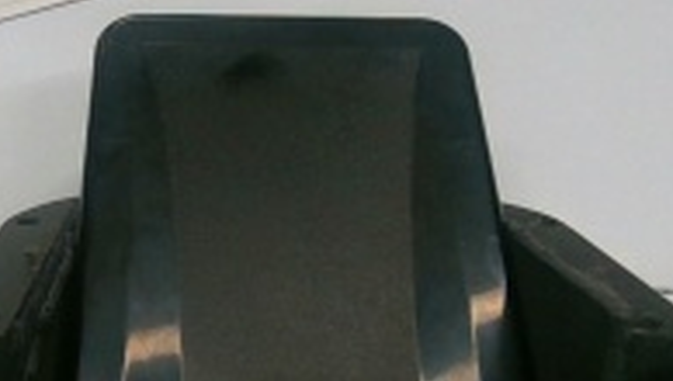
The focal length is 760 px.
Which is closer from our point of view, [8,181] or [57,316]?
[57,316]

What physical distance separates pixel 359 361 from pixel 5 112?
8.0 centimetres

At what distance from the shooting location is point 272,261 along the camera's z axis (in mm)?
86

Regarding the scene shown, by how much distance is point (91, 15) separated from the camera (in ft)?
0.451

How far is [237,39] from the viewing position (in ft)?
0.335

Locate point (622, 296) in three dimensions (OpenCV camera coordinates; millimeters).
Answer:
(28, 11, 80)

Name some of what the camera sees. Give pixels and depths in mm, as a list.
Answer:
- black eraser (279, 261): 86 mm

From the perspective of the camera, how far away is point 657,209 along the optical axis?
5.54 inches

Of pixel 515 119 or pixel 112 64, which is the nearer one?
pixel 112 64

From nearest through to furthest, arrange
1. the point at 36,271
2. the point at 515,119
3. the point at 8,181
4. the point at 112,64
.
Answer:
the point at 36,271 → the point at 112,64 → the point at 8,181 → the point at 515,119

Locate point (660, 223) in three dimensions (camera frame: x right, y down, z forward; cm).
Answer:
(5.4, 0.6, 13.9)

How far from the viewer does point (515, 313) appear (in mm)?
90

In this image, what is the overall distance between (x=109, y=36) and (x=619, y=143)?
95mm

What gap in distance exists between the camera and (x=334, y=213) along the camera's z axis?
91 mm

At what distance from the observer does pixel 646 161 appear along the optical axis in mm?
147

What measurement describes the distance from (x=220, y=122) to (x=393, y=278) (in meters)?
0.029

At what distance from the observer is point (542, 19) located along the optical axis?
0.160 meters

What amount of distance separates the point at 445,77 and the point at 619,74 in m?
0.065
